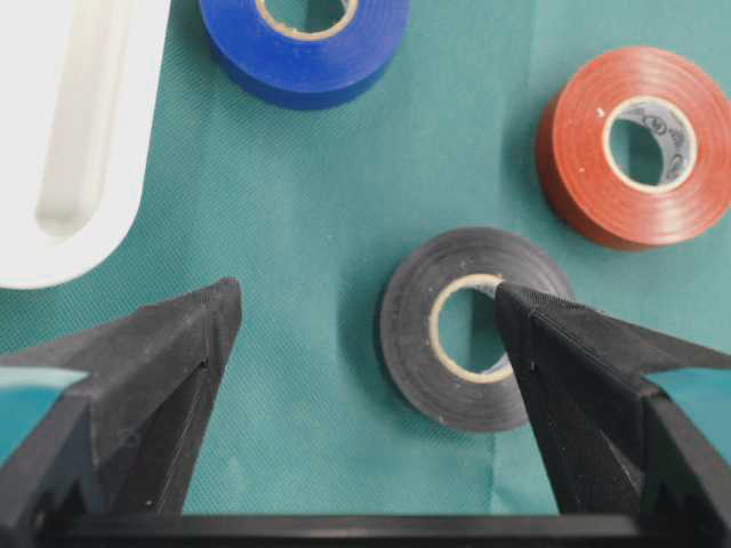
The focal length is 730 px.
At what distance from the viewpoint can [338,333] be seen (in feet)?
0.842

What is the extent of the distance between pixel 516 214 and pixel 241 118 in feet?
0.354

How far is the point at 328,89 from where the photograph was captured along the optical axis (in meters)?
0.252

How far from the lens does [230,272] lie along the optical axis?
10.01 inches

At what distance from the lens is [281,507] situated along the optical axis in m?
0.245

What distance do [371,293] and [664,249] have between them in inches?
4.56

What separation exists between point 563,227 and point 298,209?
100mm

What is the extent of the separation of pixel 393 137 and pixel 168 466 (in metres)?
0.173

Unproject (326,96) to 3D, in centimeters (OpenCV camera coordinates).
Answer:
(-1.0, -6.1, 25.6)

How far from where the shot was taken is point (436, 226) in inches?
10.54

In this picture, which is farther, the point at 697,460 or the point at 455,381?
the point at 455,381

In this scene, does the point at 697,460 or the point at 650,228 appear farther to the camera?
the point at 650,228

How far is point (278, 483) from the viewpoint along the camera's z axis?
246 millimetres

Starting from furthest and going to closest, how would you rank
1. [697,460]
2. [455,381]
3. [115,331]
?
[455,381] > [115,331] > [697,460]

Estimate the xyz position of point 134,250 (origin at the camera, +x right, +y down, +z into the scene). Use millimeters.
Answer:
(-76, -7, 250)

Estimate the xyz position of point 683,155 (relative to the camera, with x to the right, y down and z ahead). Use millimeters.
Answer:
(123, -42, 270)

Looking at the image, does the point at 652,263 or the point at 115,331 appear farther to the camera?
the point at 652,263

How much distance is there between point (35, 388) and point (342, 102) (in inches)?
7.62

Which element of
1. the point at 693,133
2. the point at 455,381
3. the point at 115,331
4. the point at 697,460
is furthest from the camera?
the point at 693,133

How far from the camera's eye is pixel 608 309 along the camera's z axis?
0.893ft

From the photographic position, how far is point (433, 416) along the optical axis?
0.784ft

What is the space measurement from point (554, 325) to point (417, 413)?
13.2 cm

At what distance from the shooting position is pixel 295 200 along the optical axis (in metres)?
0.262
